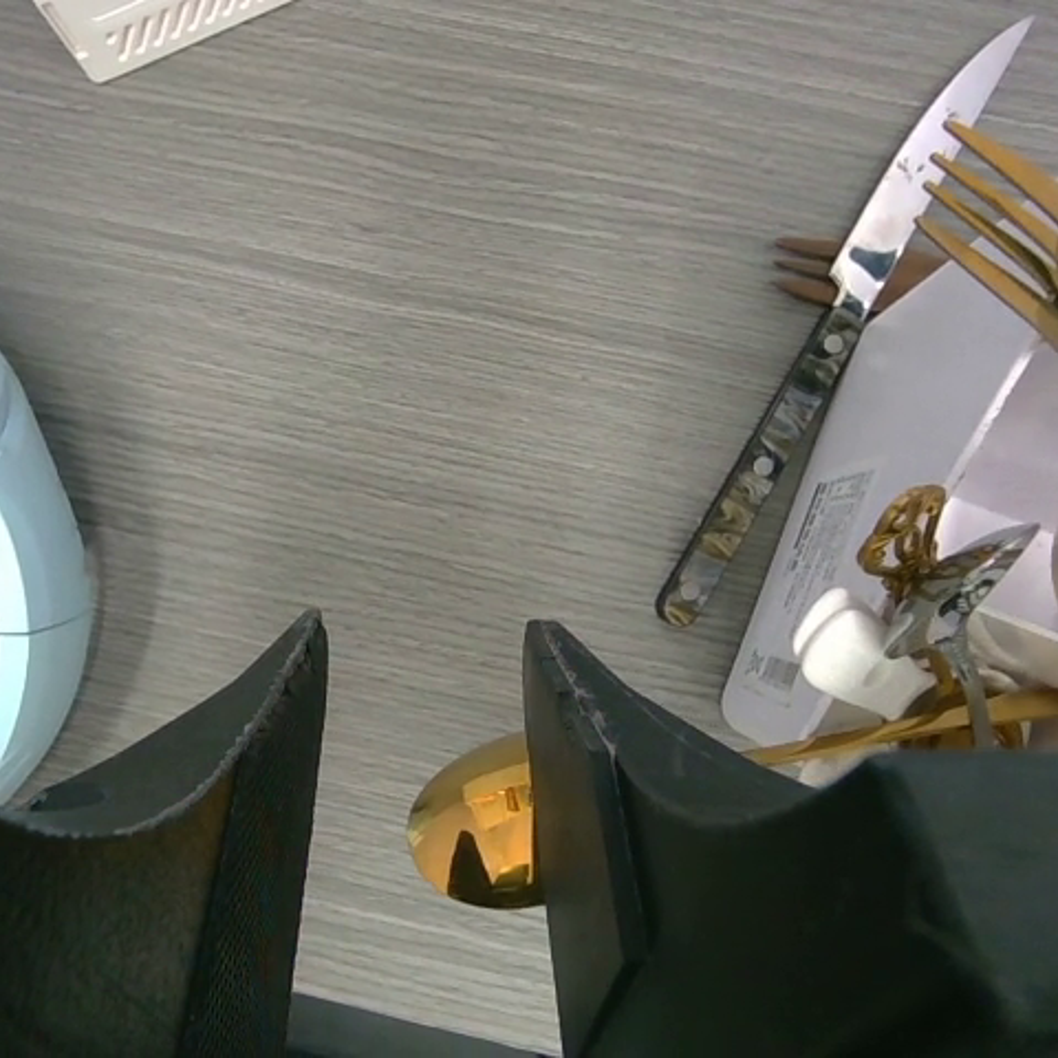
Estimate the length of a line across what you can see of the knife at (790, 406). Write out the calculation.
Physical size ≈ 21.8 cm
Endpoints: (674, 625), (980, 52)
Size in pixels = √((980 - 674)² + (625 - 52)²) = 650 px
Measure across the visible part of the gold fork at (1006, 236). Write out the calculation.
Physical size ≈ 2.1 cm
Endpoints: (974, 275), (1054, 182)
Size in pixels = √((1054 - 974)² + (275 - 182)²) = 123 px
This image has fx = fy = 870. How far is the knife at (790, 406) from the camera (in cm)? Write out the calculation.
Distance from the camera = focal length × physical size / size in pixels = 870 × 21.8 / 650 = 29.2 cm
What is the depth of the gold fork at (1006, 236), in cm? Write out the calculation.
Distance from the camera = focal length × physical size / size in pixels = 870 × 2.1 / 123 = 14.9 cm
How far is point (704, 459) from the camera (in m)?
0.281
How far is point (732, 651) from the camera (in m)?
0.276
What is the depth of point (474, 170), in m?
0.290
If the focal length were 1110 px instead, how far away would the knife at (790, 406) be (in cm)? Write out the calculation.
Distance from the camera = focal length × physical size / size in pixels = 1110 × 21.8 / 650 = 37.2 cm
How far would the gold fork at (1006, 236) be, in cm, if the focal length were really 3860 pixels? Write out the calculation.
Distance from the camera = focal length × physical size / size in pixels = 3860 × 2.1 / 123 = 65.9 cm
